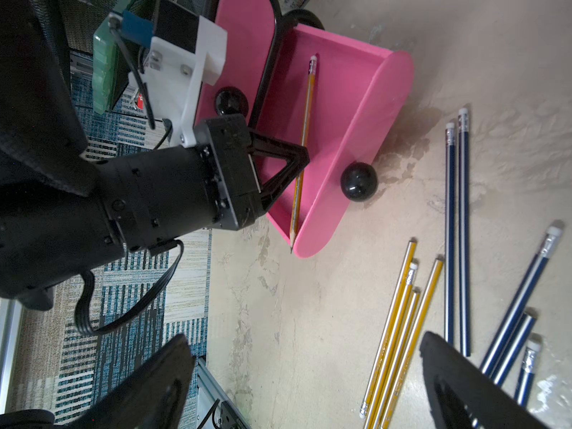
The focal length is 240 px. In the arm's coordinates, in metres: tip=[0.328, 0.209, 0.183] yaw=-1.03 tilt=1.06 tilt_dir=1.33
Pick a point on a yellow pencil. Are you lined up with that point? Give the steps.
Yellow pencil: pixel (312, 60)
Where the gripper would land, going straight down: (467, 308)
Error right in the image ≈ -0.093 m
Error up in the image ≈ 0.234 m
Image right, in the arm's axes = (cos(yaw), sin(yaw)) = (cos(-1.03), sin(-1.03)) = (0.515, -0.857)
Image up, in the arm's axes = (-sin(yaw), cos(yaw)) = (0.857, 0.515)
Move = error right · image right + error up · image up = -0.093 · (0.515, -0.857) + 0.234 · (0.857, 0.515) = (0.153, 0.200) m
Goal = tip + move = (0.328, 0.209) + (0.153, 0.200) = (0.481, 0.409) m
Distance to move = √(0.153² + 0.200²) = 0.252 m
Lined up (within 0.02 m)? 0.252 ≥ 0.02, so no
